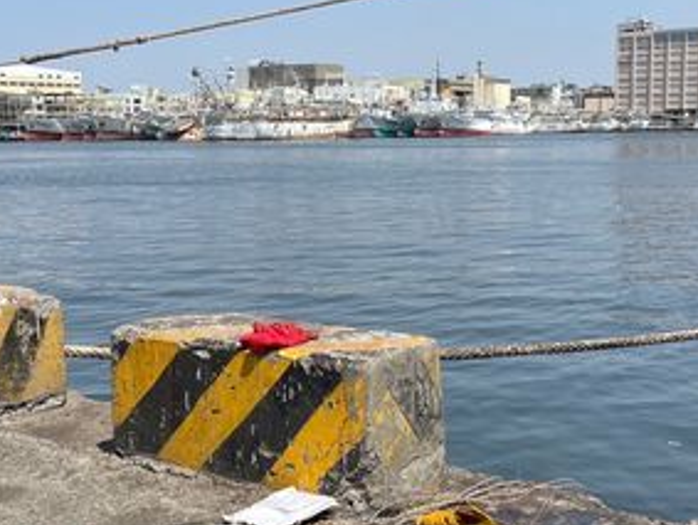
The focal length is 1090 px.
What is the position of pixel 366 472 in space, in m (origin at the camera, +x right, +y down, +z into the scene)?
(0.07, 0.85, 4.37)

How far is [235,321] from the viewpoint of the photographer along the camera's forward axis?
5.35m

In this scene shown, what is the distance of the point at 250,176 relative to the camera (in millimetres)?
65959

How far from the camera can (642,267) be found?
21.4m

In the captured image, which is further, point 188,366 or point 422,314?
point 422,314

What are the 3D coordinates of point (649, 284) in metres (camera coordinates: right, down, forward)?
(5.28, 0.40, 19.06)

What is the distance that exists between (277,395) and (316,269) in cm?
1725

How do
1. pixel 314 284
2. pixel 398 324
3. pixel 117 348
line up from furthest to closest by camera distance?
pixel 314 284, pixel 398 324, pixel 117 348

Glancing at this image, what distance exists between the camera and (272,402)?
4594mm

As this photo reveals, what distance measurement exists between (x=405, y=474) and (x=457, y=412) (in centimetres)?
591

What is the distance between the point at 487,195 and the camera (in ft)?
145

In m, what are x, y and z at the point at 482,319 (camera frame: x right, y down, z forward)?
(1.93, 0.83, 15.74)

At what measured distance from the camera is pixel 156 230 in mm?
32070

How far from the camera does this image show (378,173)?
6687cm

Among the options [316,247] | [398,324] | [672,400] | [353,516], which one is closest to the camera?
[353,516]

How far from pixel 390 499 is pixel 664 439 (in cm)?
559

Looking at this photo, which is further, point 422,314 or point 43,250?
point 43,250

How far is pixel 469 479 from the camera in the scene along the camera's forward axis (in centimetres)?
484

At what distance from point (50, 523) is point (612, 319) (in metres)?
12.3

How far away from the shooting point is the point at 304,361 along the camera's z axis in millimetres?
4467

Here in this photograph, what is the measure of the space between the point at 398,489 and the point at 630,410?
20.8 ft

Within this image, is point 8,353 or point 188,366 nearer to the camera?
point 188,366

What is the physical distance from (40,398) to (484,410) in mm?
5359
